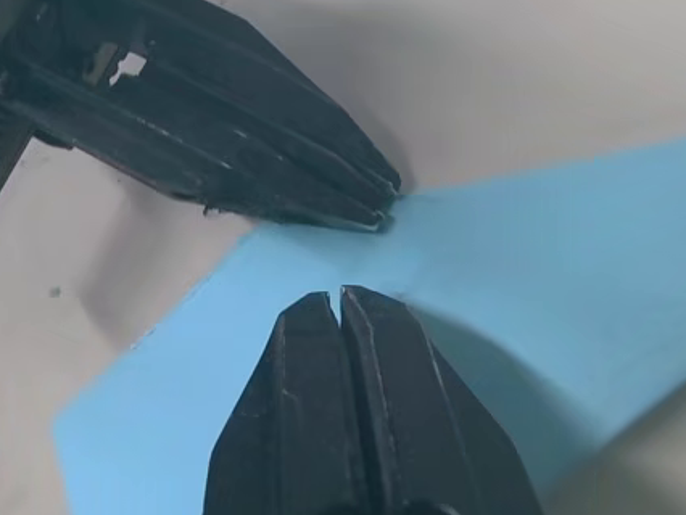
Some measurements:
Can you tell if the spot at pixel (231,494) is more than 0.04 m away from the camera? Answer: yes
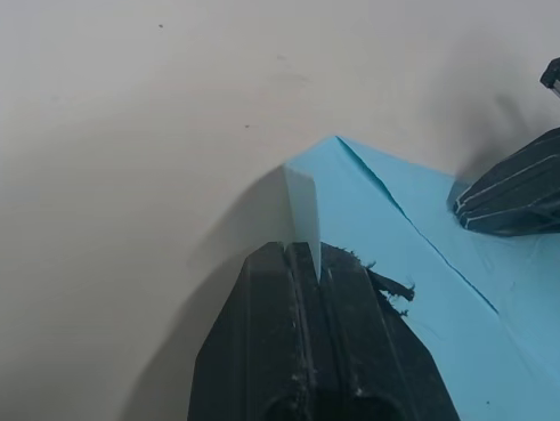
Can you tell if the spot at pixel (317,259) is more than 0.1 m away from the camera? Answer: no
